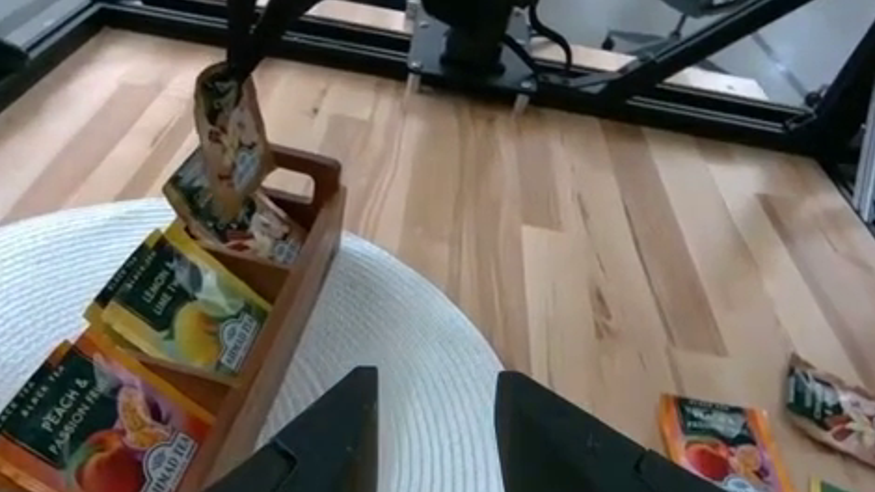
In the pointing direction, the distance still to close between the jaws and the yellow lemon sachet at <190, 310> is 166 millimetres.
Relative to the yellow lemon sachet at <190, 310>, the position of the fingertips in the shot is lower.
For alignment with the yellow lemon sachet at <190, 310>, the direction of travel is left.
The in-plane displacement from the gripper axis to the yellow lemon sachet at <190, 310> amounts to 107 millimetres left and 47 millimetres down.
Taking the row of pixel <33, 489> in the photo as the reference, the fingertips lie above it.
